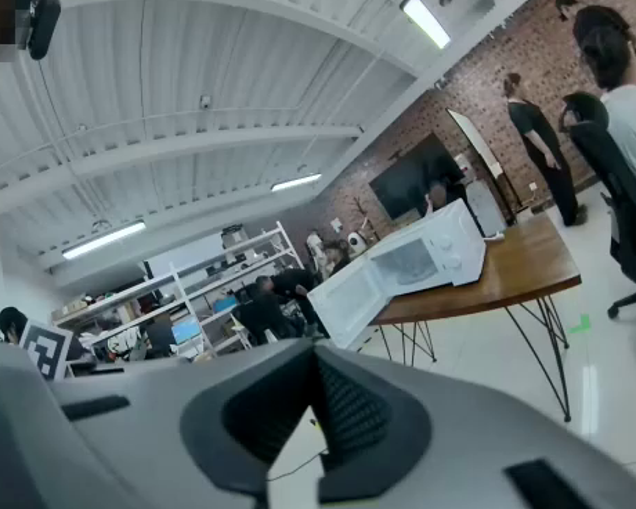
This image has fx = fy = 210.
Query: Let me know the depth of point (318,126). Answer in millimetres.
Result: Approximately 3035 millimetres.
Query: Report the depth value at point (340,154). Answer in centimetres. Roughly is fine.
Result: It's 444 centimetres away.
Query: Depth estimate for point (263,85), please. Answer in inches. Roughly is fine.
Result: Its depth is about 70 inches.
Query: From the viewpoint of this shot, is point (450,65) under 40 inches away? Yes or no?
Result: no
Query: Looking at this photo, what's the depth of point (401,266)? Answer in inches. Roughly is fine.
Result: Looks like 43 inches.
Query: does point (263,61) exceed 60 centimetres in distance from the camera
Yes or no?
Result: yes
